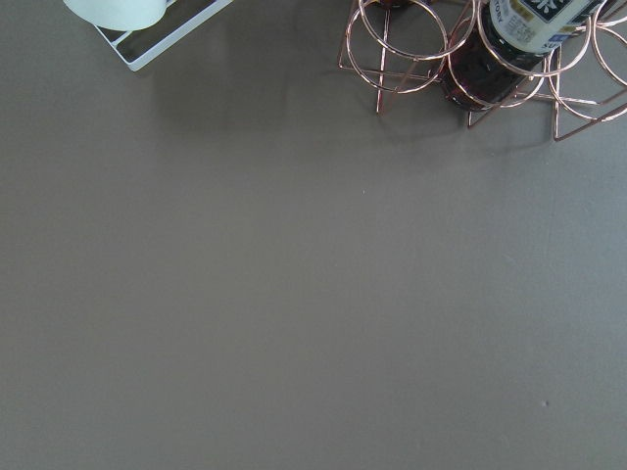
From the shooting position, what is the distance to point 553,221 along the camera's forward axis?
43.8 cm

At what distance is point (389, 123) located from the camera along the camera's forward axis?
434 millimetres

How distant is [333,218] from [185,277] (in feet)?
0.47

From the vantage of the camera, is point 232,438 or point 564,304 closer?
point 232,438

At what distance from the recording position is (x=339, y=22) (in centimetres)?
44.0

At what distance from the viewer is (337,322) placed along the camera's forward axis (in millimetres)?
411

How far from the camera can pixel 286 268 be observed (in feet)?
1.35

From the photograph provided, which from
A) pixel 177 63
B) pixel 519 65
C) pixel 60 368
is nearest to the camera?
pixel 519 65

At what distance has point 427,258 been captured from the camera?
42.4 centimetres

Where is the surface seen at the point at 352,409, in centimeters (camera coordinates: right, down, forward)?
(3.4, 15.3, 40.5)

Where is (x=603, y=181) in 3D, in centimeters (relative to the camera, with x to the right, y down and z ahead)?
(28.5, -5.5, 44.6)

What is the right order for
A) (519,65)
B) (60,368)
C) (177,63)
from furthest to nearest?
(177,63) > (60,368) > (519,65)

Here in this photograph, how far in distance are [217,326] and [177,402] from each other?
7.2 centimetres

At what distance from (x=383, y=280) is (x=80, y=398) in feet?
0.93

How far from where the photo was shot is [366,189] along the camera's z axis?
42.6 cm

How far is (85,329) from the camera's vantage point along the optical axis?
39.4 cm

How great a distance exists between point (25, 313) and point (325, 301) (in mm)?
260

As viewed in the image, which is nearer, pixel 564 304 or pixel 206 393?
pixel 206 393

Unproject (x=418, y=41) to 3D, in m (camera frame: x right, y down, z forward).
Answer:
(0.102, -0.192, 0.445)

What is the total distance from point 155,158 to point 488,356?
35.5 cm

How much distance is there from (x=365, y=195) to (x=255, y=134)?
117 millimetres

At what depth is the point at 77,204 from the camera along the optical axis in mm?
404
